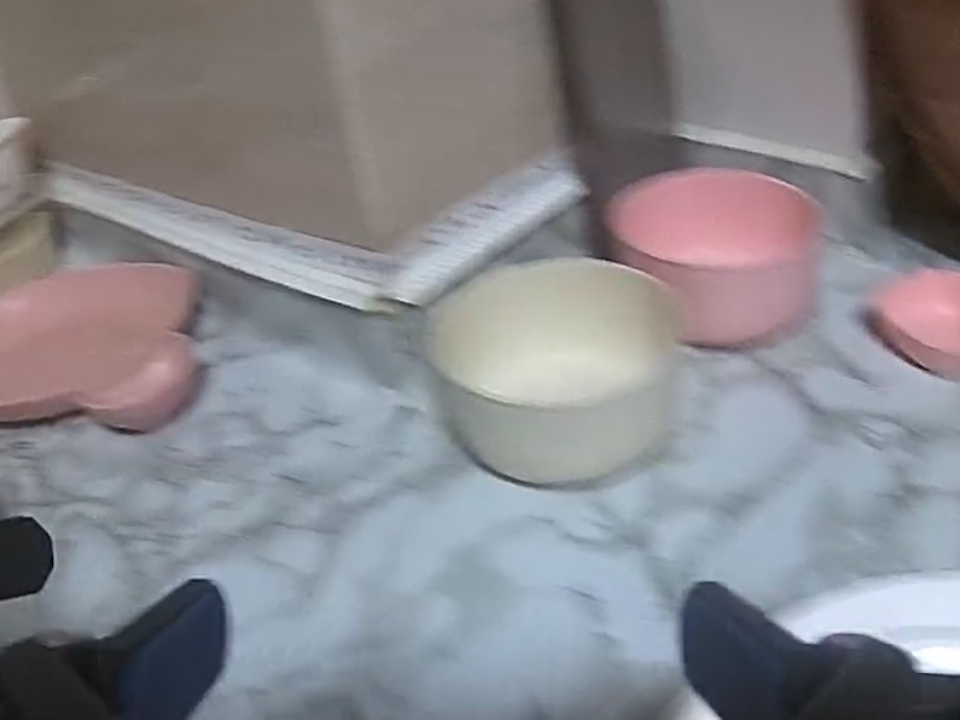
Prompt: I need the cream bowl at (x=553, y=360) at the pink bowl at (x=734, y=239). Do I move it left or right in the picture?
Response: Right.

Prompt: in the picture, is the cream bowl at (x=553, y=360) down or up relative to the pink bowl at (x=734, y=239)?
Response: Down.

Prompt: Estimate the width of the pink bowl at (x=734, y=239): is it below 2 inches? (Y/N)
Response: N.

